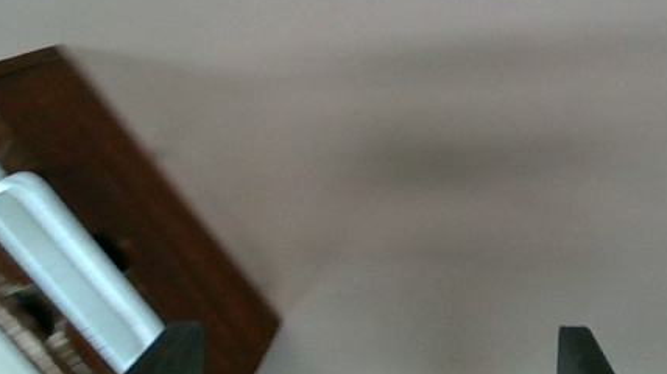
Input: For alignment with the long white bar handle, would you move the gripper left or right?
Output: Left.
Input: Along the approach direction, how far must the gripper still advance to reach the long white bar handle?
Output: Approx. 26.6 cm.
